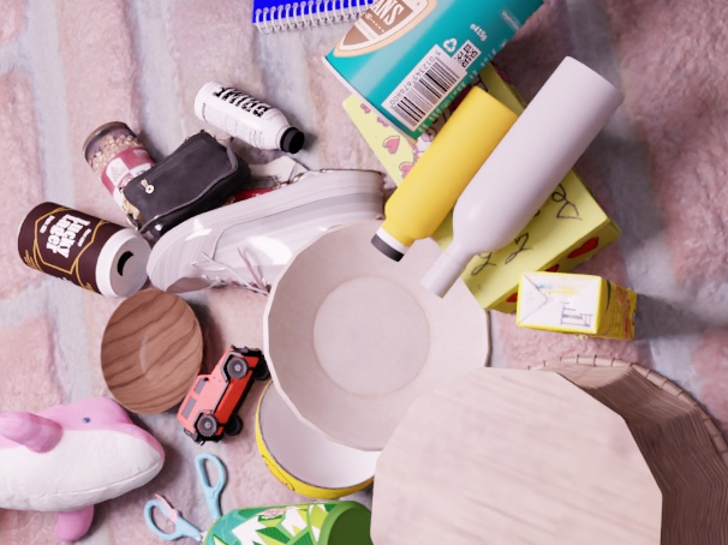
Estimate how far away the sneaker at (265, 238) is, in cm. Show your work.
Edge pixels: (152, 285), (385, 194)
Actual size parallel to the image plane ~ 22.0 cm
Size in the image = sqrt((385 - 152)**2 + (285 - 194)**2) = 250 px
Focal length ~ 1100 px
Distance = focal length * actual size / size in the image = 1100 * 22.0 / 250 = 96.8 cm
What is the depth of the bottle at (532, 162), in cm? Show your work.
Edge pixels: (597, 72), (429, 292)
Actual size parallel to the image plane ~ 20.5 cm
Size in the image = sqrt((597 - 429)**2 + (292 - 72)**2) = 277 px
Distance = focal length * actual size / size in the image = 1100 * 20.5 / 277 = 81.4 cm
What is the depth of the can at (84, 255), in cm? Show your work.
Edge pixels: (19, 230), (147, 274)
Actual size parallel to the image plane ~ 13.5 cm
Size in the image = sqrt((147 - 19)**2 + (274 - 230)**2) = 135 px
Distance = focal length * actual size / size in the image = 1100 * 13.5 / 135 = 110.0 cm
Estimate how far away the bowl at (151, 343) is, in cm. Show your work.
Edge pixels: (151, 287), (151, 414)
Actual size parallel to the image plane ~ 12.1 cm
Size in the image = 414 - 287 = 127 px
Distance = focal length * actual size / size in the image = 1100 * 12.1 / 127 = 104.8 cm
